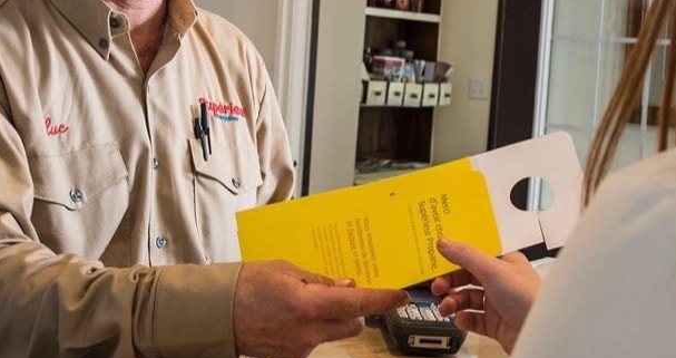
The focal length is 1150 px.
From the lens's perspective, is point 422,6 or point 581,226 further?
point 422,6

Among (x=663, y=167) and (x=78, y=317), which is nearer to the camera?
(x=663, y=167)

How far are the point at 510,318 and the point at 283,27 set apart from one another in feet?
11.8

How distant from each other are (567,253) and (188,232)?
1.10 m

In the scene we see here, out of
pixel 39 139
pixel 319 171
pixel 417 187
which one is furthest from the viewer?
pixel 319 171

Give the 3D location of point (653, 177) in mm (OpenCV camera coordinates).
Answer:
(158, -1, 573)

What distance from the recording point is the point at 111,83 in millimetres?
1610

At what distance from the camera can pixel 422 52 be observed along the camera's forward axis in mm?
7065

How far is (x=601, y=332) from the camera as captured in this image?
56 centimetres

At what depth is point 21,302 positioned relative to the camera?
128 centimetres

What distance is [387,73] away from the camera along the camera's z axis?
6.16 m

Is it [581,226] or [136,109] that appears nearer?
[581,226]

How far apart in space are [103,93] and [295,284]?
523 millimetres

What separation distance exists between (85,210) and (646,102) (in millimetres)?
2711

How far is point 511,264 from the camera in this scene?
1233 mm

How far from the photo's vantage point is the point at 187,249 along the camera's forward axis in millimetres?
1630

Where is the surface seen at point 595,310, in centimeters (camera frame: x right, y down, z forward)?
(13, 6, 56)

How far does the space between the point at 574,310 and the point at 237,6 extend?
14.5 feet

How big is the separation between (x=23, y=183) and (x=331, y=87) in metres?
3.64

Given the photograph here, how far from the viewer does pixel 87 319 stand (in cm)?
126

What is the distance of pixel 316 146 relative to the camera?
4.97 meters

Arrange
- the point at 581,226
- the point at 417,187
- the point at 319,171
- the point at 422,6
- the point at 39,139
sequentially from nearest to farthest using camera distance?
the point at 581,226 < the point at 417,187 < the point at 39,139 < the point at 319,171 < the point at 422,6

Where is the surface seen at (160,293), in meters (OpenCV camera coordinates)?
(-0.19, 0.12, 1.24)
